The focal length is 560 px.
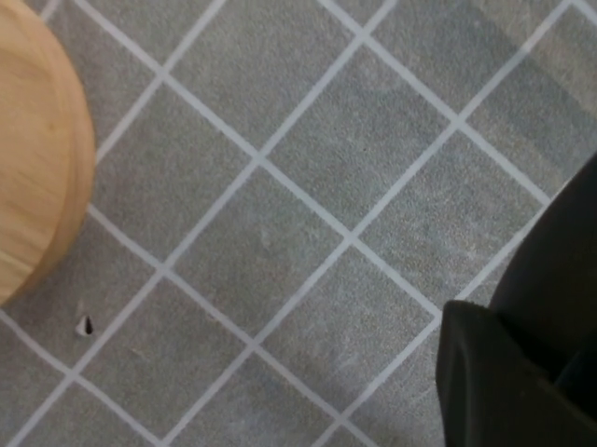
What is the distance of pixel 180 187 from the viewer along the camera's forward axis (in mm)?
219

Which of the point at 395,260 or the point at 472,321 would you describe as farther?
the point at 395,260

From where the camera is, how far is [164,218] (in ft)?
0.724

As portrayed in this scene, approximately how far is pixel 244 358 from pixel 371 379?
0.051 m

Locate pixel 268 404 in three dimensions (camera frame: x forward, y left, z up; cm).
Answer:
(22.9, 1.0, -7.0)

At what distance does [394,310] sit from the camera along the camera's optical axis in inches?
8.71

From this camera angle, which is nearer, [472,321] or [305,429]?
[472,321]

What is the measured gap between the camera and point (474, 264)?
217 mm

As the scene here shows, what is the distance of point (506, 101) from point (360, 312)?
96mm

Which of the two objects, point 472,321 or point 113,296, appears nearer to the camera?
point 472,321

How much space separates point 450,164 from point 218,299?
10.3 cm

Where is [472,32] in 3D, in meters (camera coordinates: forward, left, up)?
(0.207, -0.065, 0.072)

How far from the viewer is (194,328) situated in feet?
0.737

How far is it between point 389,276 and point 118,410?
0.400 ft

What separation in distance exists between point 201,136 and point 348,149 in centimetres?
5.6

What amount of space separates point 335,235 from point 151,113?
0.084 meters

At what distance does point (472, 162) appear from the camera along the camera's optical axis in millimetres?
213

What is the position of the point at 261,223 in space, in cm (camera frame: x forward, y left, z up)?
(21.9, 1.2, 0.3)

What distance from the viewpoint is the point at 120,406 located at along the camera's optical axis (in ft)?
0.758

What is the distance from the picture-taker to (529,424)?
73 mm

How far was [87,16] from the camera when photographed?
0.695 ft
